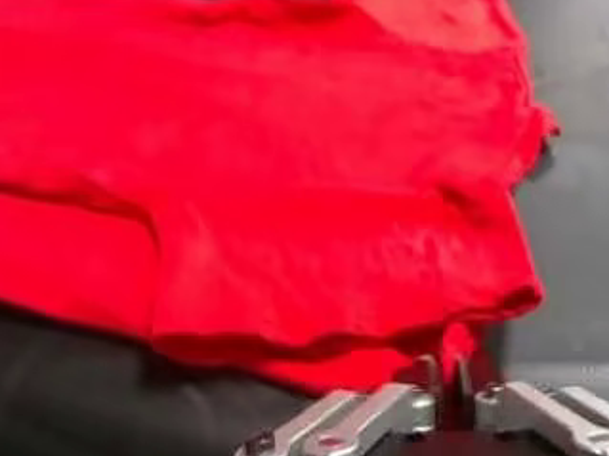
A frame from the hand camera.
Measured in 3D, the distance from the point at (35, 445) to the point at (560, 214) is 24 centimeters.
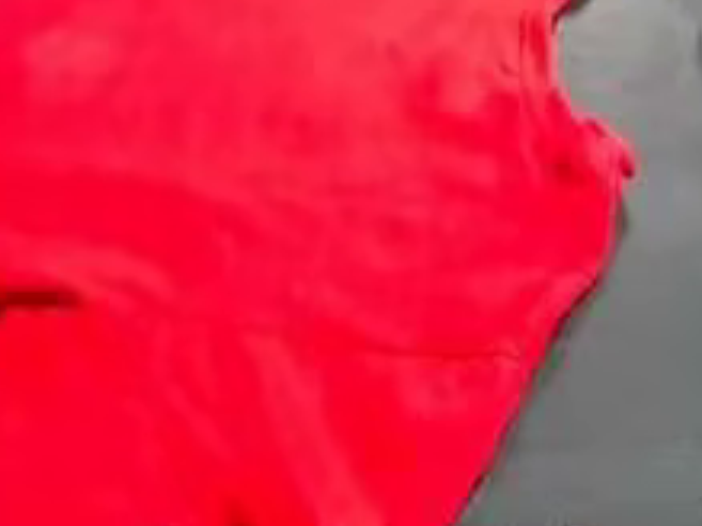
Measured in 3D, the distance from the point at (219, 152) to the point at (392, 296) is 10 centimeters.
